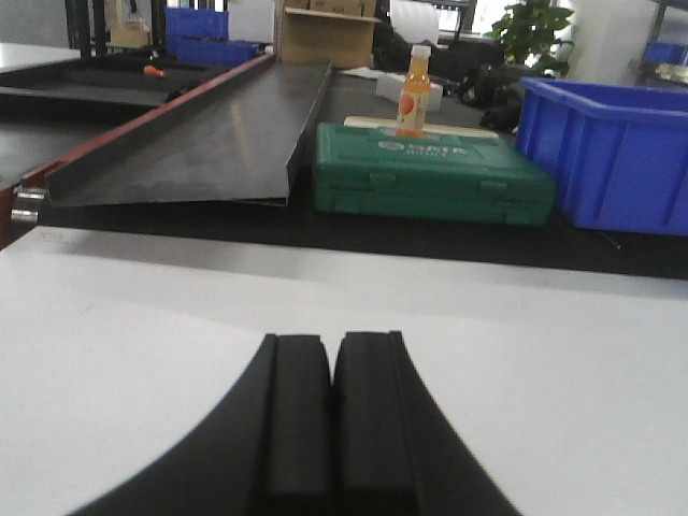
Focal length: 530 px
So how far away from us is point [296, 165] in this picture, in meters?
0.737 meters.
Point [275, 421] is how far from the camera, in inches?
3.4 inches.
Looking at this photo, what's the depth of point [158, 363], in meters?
0.471 meters.
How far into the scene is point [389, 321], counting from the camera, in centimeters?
57.3 centimeters.
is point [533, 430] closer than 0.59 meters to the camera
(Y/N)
Y.
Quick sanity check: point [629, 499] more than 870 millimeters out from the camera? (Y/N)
N.
